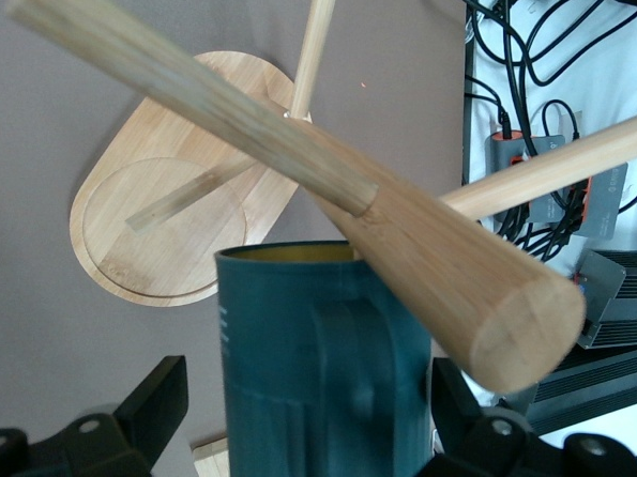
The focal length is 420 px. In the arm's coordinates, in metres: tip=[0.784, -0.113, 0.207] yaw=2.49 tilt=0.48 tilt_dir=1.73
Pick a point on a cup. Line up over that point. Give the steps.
Cup: at (322, 360)
Going straight down, the gripper lands at: (234, 210)
Gap right in the picture ≈ -0.006 m (measured in the arm's xy plane; from this camera angle, the point appears right of the landing spot)
Gap up in the picture ≈ 0.044 m (measured in the arm's xy plane; from this camera angle, the point appears below the landing spot)
Picture right, in the arm's axes = (cos(yaw), sin(yaw)) = (cos(2.49), sin(2.49)) = (-0.795, 0.606)
Picture up, in the arm's axes = (-sin(yaw), cos(yaw)) = (-0.606, -0.795)
Move = gap right × picture right + gap up × picture up = -0.006 × (-0.795, 0.606) + 0.044 × (-0.606, -0.795) = (-0.022, -0.039) m
Target = tip + move = (0.784, -0.113) + (-0.022, -0.039) = (0.762, -0.152) m
Length of the move = √((-0.022)² + (-0.039)²) = 0.045 m
Lined up before the move (within 0.02 m)? 0.045 ≥ 0.02, so no
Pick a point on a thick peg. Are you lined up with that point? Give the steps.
Thick peg: at (418, 243)
Going straight down, the gripper lands at: (234, 210)
Gap right in the picture ≈ 0.009 m
Gap up in the picture ≈ 0.085 m (measured in the arm's xy plane; from this camera angle, the point appears below the landing spot)
Picture right, in the arm's axes = (cos(yaw), sin(yaw)) = (cos(2.49), sin(2.49)) = (-0.795, 0.606)
Picture up, in the arm's axes = (-sin(yaw), cos(yaw)) = (-0.606, -0.795)
Move = gap right × picture right + gap up × picture up = 0.009 × (-0.795, 0.606) + 0.085 × (-0.606, -0.795) = (-0.059, -0.062) m
Target = tip + move = (0.784, -0.113) + (-0.059, -0.062) = (0.725, -0.175) m
Length of the move = √((-0.059)² + (-0.062)²) = 0.086 m
Lined up (within 0.02 m)? 0.086 ≥ 0.02, so no
